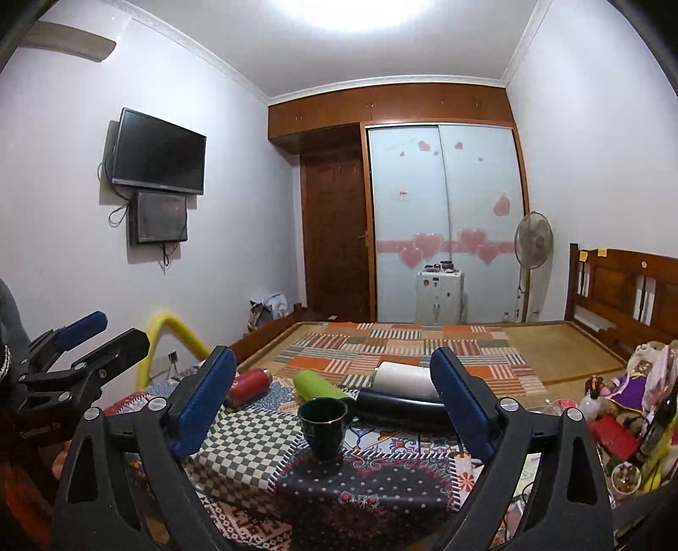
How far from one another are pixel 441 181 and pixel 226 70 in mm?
2208

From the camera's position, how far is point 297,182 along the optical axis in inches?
123.25

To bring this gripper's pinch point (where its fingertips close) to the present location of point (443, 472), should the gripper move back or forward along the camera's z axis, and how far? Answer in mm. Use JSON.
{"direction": "forward", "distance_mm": 153}

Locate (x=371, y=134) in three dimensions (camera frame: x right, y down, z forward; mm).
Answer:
(388, -1414, 2239)

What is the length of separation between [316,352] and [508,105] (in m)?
2.826

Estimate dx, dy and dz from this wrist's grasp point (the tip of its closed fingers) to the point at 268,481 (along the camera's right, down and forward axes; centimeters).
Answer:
(-9.2, 25.6, 16.3)

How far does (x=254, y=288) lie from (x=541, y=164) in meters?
2.778

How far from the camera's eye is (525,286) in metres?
1.787

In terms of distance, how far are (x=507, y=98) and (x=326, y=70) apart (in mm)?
1828

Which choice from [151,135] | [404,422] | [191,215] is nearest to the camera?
[404,422]

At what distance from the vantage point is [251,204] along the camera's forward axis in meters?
2.270

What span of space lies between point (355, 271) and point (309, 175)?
1330 millimetres

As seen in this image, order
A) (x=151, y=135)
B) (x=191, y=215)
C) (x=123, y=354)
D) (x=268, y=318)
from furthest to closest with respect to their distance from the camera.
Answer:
1. (x=268, y=318)
2. (x=191, y=215)
3. (x=151, y=135)
4. (x=123, y=354)

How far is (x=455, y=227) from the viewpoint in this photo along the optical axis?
2.134m

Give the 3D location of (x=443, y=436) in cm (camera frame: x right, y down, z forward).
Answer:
(19.5, 27.0, 36.7)

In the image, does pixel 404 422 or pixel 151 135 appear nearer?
pixel 404 422

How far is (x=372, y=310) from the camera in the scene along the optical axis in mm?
2459

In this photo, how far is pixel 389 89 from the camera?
2.046m

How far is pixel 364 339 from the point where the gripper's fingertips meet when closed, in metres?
1.297

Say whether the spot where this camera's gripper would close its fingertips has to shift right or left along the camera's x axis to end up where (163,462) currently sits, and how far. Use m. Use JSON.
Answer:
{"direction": "left", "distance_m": 0.050}

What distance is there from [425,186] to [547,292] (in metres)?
1.441

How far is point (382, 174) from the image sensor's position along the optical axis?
2.278 m

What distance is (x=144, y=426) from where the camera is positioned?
0.062 metres

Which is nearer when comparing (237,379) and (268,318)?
(237,379)

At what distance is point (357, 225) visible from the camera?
297.5cm

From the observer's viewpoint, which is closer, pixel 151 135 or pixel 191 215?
pixel 151 135

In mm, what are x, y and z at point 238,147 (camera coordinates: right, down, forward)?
(-818, -1183, 2002)
